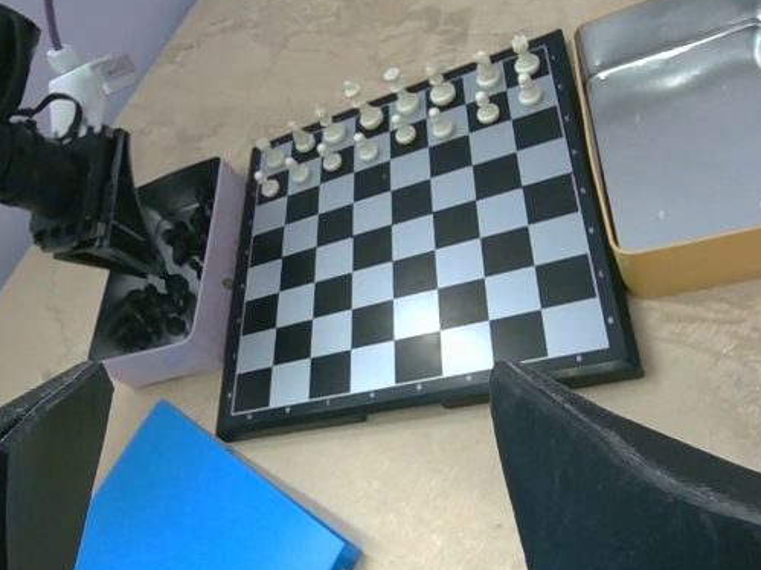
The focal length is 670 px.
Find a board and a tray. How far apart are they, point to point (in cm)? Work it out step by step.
Board: pixel (424, 272), depth ≈ 44.9 cm
Tray: pixel (726, 139), depth ≈ 39.9 cm
Difference in the image plane ≈ 19.2 cm
Depth difference = 44.9 − 39.9 = 5.0 cm
Straight-line distance = √(difference in the image plane² + depth difference²) = √(19.2² + 5.0²) = 19.8 cm
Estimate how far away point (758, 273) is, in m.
0.347
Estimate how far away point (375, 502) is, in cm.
40.6
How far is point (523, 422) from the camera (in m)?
0.127
